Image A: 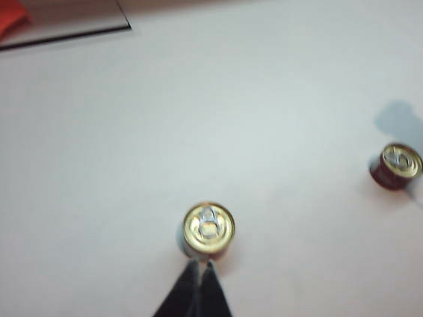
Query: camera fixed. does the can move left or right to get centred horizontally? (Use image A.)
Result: Left
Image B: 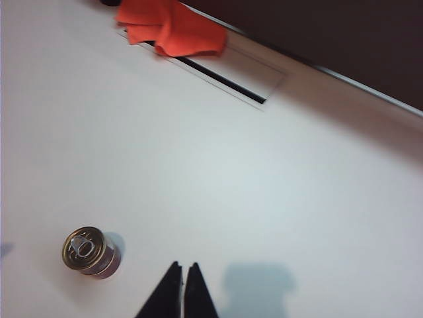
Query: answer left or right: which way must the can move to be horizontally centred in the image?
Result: Right
